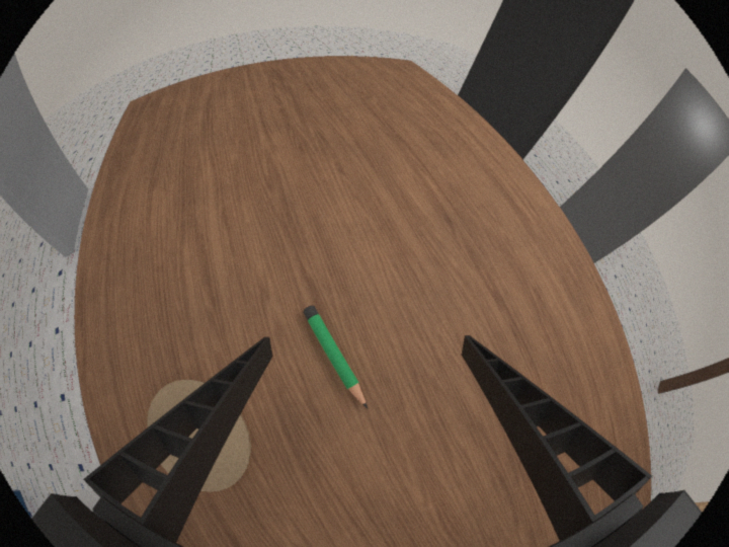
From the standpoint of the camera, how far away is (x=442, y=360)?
19.9 cm

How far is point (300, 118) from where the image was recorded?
0.300 meters

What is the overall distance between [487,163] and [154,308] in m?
0.450

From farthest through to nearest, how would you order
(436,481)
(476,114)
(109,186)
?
(476,114)
(109,186)
(436,481)

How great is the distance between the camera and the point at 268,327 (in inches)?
7.27

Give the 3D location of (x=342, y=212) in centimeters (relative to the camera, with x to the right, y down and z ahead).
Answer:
(-2.1, -5.9, 24.2)

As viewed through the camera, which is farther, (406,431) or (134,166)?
(134,166)

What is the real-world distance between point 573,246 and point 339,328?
37.3 centimetres

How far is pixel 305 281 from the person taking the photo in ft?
0.676

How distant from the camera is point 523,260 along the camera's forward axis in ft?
0.873

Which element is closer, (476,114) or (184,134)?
(184,134)

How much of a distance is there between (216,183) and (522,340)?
35.8cm

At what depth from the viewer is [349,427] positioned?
0.164 meters

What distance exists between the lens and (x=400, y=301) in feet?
0.704

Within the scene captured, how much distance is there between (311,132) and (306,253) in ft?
0.587

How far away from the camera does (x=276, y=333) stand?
0.603ft

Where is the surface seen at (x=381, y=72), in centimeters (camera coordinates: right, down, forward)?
(3.5, -42.0, 42.2)
